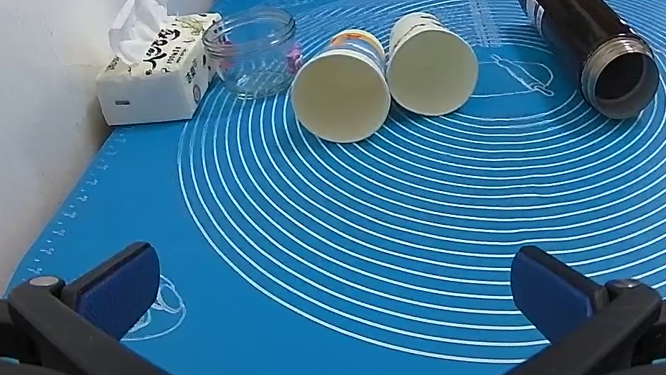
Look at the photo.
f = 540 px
1. To slide the white paper cup at (339, 95) until it touches the tissue pack at (160, 88), which way, right or left, must the white paper cup at (339, 95) be pushed as seen in the image?
left
2. If the wrist camera were rolled a full turn about its viewing axis before the shot, which side of the tissue pack at (160, 88) would the white paper cup at (339, 95) appear on, left or right?
right
